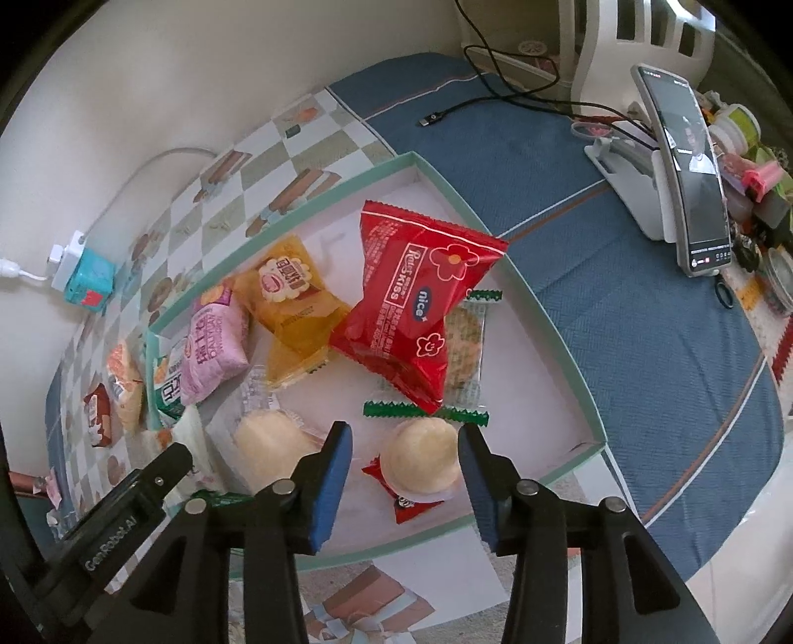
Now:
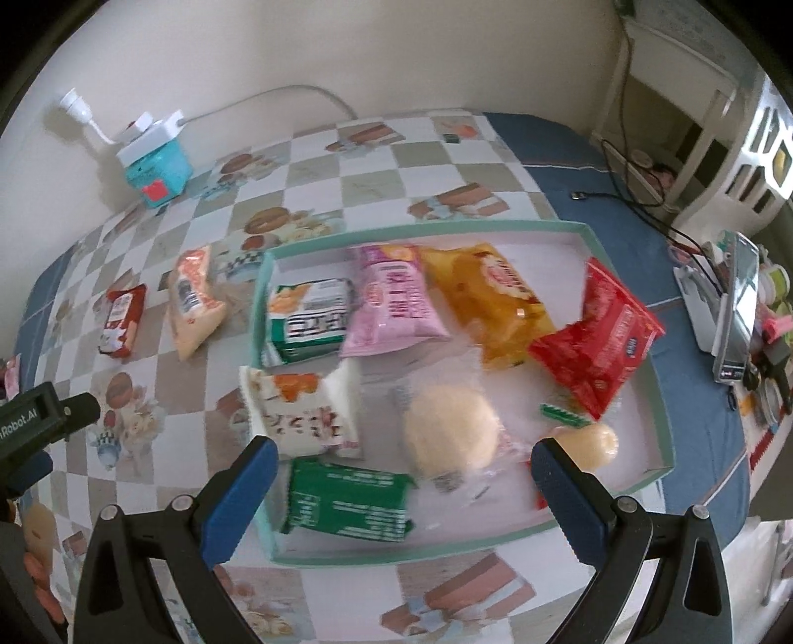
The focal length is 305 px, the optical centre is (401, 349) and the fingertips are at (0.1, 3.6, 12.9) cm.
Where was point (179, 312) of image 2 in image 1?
[114, 402]
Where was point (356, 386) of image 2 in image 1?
[199, 429]
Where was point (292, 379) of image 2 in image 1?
[163, 435]
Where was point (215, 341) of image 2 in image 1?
[146, 414]
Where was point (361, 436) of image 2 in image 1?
[220, 467]
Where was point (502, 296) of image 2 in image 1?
[271, 305]
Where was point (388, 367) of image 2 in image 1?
[224, 403]
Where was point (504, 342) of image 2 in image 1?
[293, 350]
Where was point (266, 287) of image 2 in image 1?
[153, 362]
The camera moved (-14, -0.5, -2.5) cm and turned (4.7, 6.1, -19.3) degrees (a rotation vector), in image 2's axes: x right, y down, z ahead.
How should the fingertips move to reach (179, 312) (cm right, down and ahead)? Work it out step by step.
Match in image 1: (114, 402)
Lens distortion: too large to triangulate
Depth ≈ 19.6 cm
Right of the camera ≈ -17.8 cm
Down from the camera ≈ -3.0 cm
Offset = (right, down, depth) - fingertips = (-17.8, -3.0, 19.6) - (0.1, 3.6, 12.9) = (-17.9, -6.6, 6.7) cm
Is that point where the fingertips would close? no
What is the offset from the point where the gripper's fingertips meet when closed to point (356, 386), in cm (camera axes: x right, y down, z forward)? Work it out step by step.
Match in image 1: (199, 429)
Lens distortion: too large to triangulate
Depth ≈ 17.8 cm
Right of the camera = (x - centre x) * depth / focal length = (356 - 401) * 17.8 / 305 = -2.6 cm
Down from the camera = (y - centre y) * depth / focal length = (386 - 349) * 17.8 / 305 = 2.2 cm
Offset = (right, down, depth) - fingertips = (-2.6, 2.2, 17.8) - (0.1, 3.6, 12.9) = (-2.7, -1.4, 4.9) cm
Is that point where the fingertips would close? no
